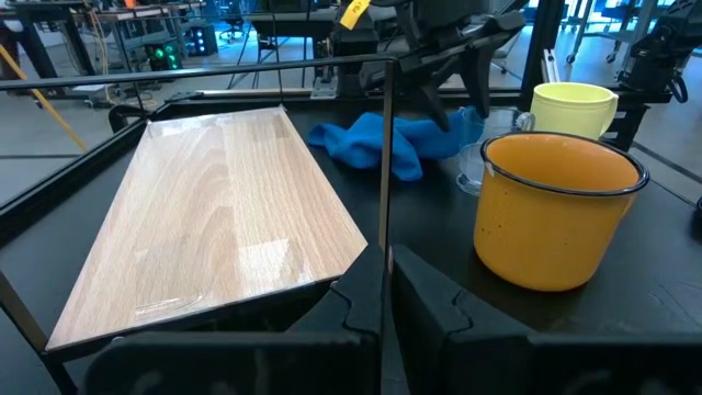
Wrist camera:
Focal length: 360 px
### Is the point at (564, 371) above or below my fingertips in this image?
Below

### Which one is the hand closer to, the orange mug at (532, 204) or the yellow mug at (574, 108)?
The orange mug

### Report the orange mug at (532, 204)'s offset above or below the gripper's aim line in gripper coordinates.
Down by 3.2 cm

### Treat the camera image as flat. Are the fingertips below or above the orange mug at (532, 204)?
Below

